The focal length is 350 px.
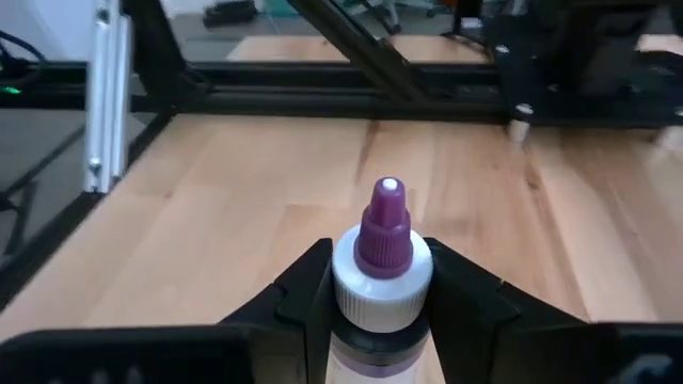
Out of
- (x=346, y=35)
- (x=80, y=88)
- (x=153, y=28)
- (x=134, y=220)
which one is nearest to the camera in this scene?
(x=134, y=220)

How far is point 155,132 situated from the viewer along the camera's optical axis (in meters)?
0.312

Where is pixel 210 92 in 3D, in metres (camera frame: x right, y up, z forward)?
(-0.132, 0.097, 0.331)

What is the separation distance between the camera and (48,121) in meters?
0.347

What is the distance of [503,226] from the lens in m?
0.214

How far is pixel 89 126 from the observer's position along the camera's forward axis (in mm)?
264

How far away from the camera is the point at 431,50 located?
1.341 feet

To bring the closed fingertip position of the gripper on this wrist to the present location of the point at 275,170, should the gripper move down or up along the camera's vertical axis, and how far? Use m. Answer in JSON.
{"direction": "up", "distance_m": 0.036}

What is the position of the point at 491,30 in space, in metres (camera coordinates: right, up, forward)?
(0.151, 0.172, 0.363)

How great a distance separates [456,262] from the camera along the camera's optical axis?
8.6 centimetres

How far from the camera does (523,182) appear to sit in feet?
0.788

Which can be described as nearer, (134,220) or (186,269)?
(186,269)

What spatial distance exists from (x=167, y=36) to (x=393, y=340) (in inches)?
12.27

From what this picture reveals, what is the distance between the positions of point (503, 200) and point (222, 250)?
0.606ft

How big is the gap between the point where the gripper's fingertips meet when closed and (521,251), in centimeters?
12.9

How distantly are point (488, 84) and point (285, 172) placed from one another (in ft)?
0.642

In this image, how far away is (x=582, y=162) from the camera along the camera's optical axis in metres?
0.251

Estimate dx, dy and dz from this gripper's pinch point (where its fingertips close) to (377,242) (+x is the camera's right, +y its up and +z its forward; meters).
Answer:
(-0.004, 0.007, -0.028)

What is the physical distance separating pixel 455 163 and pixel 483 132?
1.94 inches

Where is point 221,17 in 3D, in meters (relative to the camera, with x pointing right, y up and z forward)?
(-0.836, 1.161, 2.271)

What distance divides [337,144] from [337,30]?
8.6cm

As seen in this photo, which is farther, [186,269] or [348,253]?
[186,269]

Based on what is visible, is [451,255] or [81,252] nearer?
[451,255]

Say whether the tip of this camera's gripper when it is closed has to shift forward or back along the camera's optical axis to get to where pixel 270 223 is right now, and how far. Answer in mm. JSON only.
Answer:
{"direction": "forward", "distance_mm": 120}

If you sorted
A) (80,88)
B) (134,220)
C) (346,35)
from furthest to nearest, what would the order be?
(80,88) > (346,35) > (134,220)

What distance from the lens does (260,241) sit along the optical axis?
218 mm

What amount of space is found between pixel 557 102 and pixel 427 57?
0.175m
